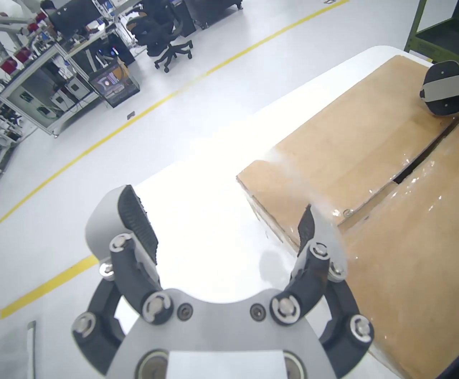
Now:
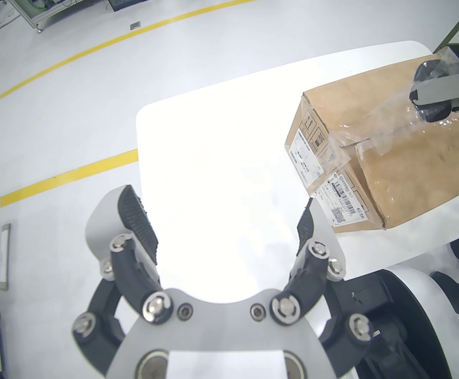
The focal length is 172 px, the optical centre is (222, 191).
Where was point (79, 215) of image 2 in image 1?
hidden
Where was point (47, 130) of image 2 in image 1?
[66, 221]
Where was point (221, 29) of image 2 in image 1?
[200, 97]
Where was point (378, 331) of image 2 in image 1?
out of view
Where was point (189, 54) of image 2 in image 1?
[178, 126]
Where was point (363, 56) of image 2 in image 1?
[323, 84]
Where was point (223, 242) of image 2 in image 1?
hidden
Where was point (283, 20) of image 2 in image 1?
[252, 72]
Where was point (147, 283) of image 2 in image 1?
on the gripper
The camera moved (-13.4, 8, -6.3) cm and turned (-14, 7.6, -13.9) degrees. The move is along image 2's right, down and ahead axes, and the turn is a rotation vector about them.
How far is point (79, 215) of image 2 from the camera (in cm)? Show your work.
In image 1: hidden, so can't triangulate
Depth ≈ 113.3 cm
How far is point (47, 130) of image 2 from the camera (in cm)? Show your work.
In image 1: (66, 221)
Lens distortion: too large to triangulate
Depth ≈ 138.1 cm
